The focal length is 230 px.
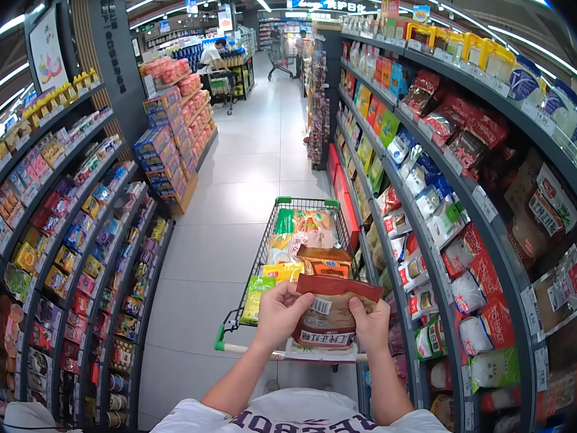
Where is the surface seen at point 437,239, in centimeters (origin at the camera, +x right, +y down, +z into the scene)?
(50.4, 7.2, 63.5)

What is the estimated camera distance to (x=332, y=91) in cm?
188.4

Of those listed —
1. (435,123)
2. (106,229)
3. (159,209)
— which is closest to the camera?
(435,123)

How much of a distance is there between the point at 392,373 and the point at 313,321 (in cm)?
19.2

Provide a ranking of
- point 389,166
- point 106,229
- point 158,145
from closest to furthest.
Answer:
point 389,166 < point 106,229 < point 158,145

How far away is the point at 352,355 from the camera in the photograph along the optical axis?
39.3 centimetres

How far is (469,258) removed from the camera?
53.0 centimetres

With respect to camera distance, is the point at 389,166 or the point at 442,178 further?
the point at 389,166

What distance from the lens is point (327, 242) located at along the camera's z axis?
3.411 ft

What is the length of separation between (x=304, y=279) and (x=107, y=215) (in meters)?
1.469

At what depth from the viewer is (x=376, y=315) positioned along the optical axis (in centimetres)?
34.3

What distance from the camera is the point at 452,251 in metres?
0.598

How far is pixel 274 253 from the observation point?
1005 millimetres

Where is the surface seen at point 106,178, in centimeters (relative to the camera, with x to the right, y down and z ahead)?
(-128.9, -29.4, 120.5)

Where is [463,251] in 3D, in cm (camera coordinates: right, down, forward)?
(56.3, 10.3, 55.5)

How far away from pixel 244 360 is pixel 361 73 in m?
1.588

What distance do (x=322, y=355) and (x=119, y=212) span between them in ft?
5.528

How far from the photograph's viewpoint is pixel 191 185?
7.651ft

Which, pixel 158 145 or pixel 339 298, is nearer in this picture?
pixel 339 298

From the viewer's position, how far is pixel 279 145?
10.051 ft

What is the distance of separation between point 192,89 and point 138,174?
4.491 feet

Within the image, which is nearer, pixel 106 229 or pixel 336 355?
pixel 336 355

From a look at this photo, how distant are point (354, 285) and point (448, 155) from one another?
51.8 centimetres
